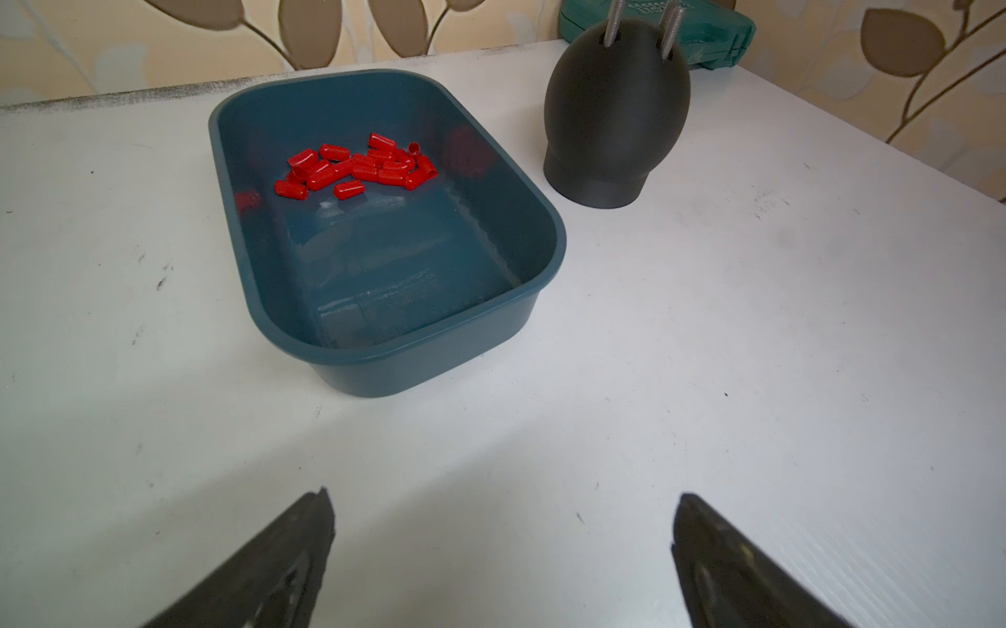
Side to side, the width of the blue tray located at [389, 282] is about 0.164 m.
